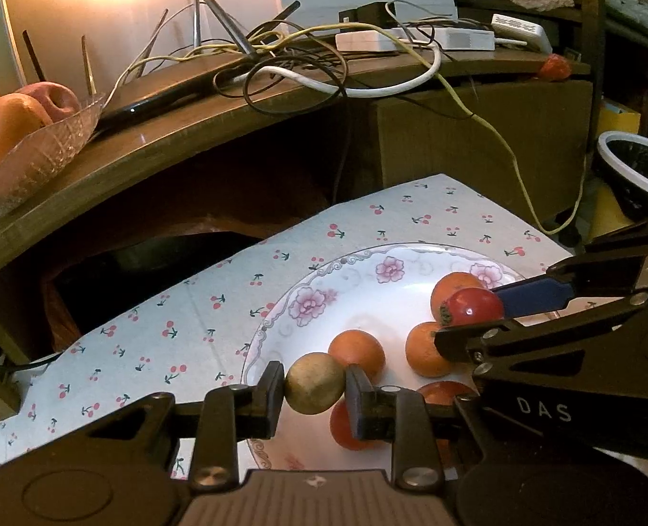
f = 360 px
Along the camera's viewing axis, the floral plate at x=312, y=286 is 220 millimeters out.
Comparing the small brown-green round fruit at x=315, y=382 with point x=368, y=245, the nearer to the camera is the small brown-green round fruit at x=315, y=382.
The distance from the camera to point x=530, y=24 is 418 millimeters.
